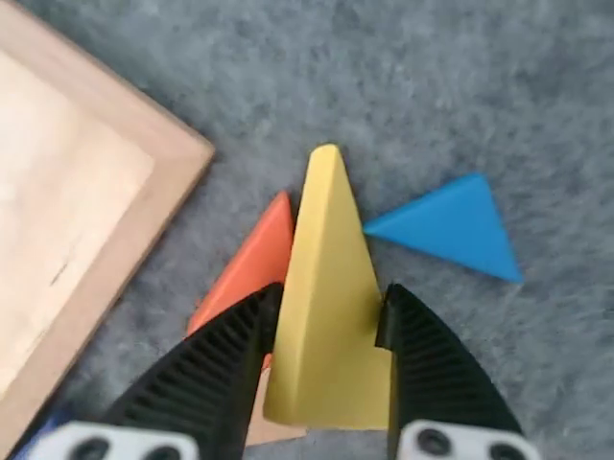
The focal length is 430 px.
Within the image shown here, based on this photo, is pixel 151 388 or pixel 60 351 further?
pixel 60 351

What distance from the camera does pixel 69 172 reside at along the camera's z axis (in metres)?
0.12

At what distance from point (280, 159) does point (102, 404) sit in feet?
0.31

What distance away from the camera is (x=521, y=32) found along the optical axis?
11.4cm

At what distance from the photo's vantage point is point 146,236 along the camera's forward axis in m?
0.11

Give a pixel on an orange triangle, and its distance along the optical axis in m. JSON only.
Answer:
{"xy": [252, 264], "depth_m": 0.121}

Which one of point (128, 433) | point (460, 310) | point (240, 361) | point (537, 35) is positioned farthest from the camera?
point (460, 310)

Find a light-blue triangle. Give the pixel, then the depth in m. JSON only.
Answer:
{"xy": [452, 235], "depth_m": 0.120}

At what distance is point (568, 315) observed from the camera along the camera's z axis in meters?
0.14

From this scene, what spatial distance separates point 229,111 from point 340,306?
59 millimetres

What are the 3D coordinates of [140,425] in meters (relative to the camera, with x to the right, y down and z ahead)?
(-0.028, 0.035, 0.077)

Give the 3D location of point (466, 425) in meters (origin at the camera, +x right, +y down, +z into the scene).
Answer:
(0.030, 0.036, 0.079)

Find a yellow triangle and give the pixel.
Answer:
(326, 334)

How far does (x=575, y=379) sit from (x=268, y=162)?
0.12 m

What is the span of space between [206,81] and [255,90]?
1.3 centimetres

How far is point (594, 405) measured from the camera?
0.477 feet

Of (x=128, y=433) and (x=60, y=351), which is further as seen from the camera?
(x=60, y=351)

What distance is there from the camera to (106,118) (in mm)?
106

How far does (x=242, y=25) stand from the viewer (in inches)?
4.38

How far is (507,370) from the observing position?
141 millimetres
